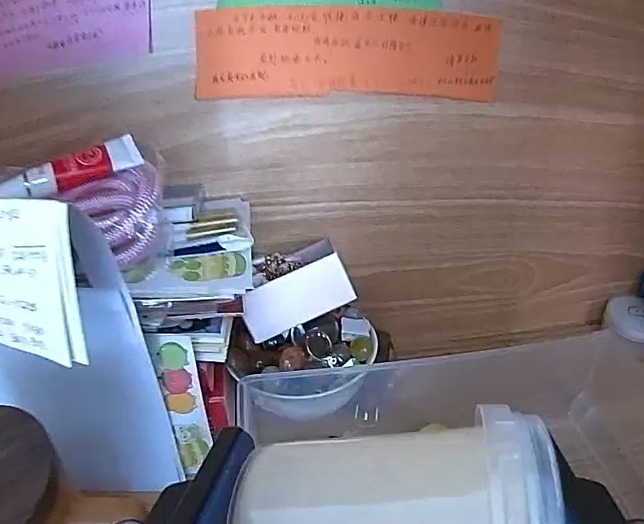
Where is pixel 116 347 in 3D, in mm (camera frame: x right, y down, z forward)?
(-109, 42, 246)

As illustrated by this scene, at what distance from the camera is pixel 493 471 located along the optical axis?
81 mm

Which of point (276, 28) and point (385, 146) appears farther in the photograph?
point (385, 146)

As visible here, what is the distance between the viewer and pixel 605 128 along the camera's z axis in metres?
0.35

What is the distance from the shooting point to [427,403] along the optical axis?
0.31 metres

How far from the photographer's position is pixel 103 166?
0.27m

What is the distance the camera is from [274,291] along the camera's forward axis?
1.018ft

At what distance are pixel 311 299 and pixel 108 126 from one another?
185 millimetres

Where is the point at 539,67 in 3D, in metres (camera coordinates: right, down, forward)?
(0.156, -0.149, 0.328)

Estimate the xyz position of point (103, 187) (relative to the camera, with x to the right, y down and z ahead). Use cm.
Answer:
(-12.7, -4.5, 26.8)

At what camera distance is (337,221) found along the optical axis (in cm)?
37.2

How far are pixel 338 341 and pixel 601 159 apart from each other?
10.42 inches

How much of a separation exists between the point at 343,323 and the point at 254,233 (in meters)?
0.09

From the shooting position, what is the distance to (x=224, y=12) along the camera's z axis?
29.2 cm

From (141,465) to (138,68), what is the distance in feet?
0.84

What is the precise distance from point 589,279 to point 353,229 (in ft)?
0.77

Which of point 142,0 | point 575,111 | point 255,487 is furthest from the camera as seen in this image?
point 575,111

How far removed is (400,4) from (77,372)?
0.30 meters

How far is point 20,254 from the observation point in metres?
0.17

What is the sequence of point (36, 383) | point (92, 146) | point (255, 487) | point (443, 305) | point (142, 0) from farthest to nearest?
point (443, 305), point (92, 146), point (142, 0), point (36, 383), point (255, 487)

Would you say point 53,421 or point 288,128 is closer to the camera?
point 53,421

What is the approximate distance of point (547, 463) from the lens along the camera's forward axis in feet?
0.26
